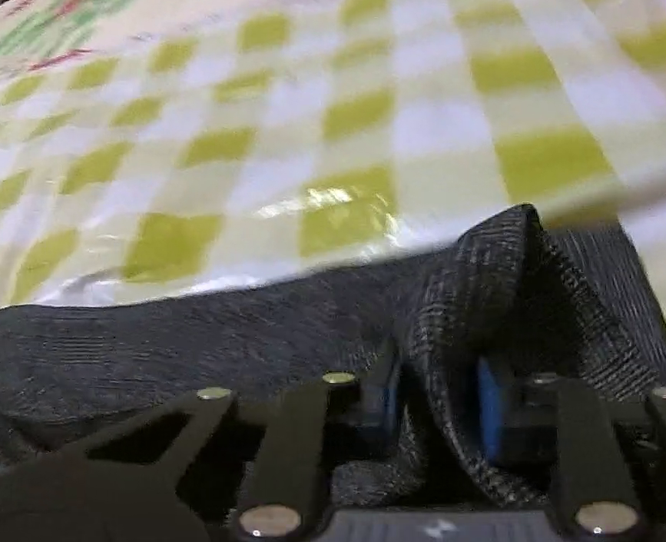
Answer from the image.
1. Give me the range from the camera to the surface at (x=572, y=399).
About 8.4 centimetres
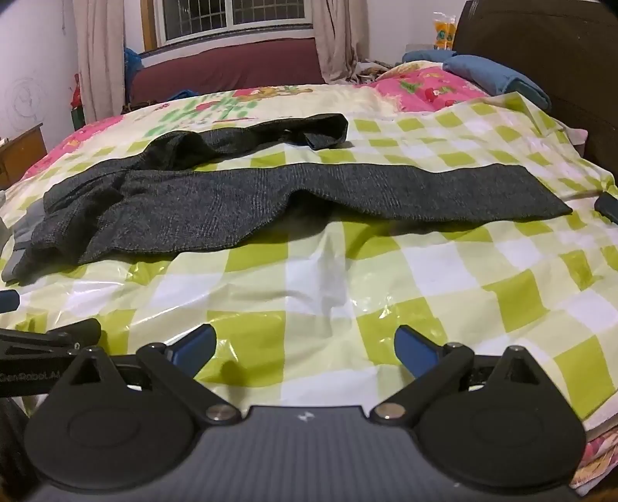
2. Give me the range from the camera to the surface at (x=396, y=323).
About 19.1 centimetres
